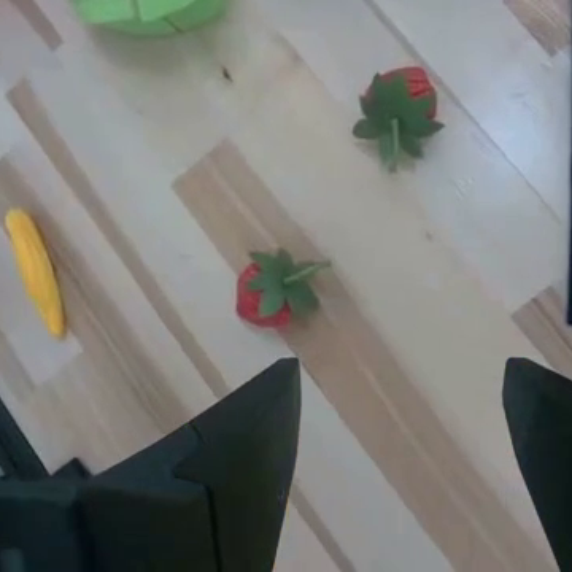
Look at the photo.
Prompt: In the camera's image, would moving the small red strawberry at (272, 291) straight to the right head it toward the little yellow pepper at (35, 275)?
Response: No

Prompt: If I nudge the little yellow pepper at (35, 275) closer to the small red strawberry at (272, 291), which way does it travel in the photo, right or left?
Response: Right

